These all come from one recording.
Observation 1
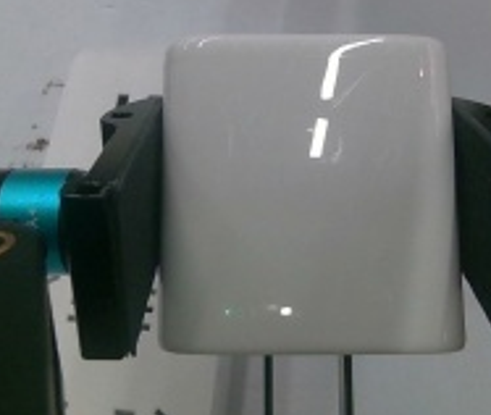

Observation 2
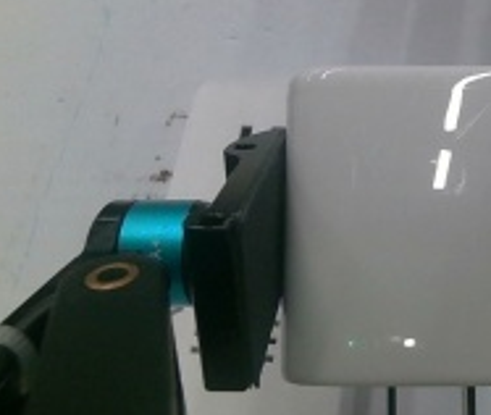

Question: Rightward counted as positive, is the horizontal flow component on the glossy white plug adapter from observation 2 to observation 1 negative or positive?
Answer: negative

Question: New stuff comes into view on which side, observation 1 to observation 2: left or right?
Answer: left

